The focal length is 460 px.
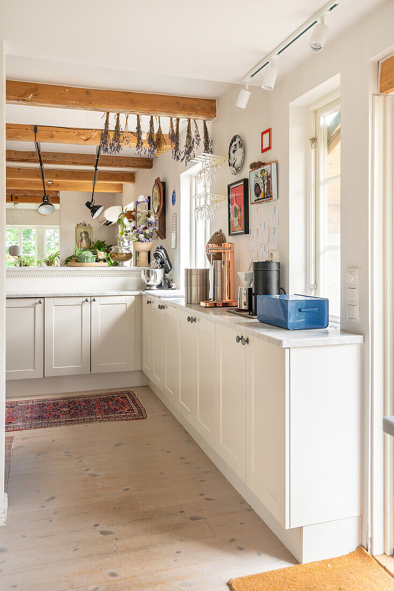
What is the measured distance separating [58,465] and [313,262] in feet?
6.28

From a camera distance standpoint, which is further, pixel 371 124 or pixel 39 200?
pixel 39 200

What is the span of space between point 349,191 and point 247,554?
1.60 m

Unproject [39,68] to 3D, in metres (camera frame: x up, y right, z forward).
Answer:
(1.51, -1.05, 3.06)

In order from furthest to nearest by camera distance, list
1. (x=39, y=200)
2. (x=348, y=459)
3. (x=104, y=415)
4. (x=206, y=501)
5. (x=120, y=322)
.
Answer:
(x=39, y=200) > (x=120, y=322) > (x=104, y=415) > (x=206, y=501) > (x=348, y=459)

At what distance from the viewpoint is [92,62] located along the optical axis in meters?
2.51

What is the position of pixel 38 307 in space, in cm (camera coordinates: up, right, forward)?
(-10, -140, 406)

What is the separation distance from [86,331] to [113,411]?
853mm

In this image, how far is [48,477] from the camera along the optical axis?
2.61 m

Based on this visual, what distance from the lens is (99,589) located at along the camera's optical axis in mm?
1692

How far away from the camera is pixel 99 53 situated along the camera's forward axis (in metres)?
2.41

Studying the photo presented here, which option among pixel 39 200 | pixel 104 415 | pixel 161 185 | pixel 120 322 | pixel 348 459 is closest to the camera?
pixel 348 459

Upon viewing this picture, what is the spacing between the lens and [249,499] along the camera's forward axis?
2297mm

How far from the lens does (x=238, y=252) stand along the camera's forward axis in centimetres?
329

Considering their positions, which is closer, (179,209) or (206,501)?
(206,501)

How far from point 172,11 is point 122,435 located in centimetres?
256

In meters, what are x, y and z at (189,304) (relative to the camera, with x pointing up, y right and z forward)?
(-0.06, -0.06, 3.25)

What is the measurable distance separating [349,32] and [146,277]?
9.70 ft

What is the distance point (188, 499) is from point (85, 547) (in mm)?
583

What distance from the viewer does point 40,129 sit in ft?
15.2

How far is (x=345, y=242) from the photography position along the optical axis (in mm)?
2062

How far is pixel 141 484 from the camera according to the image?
2.51 meters
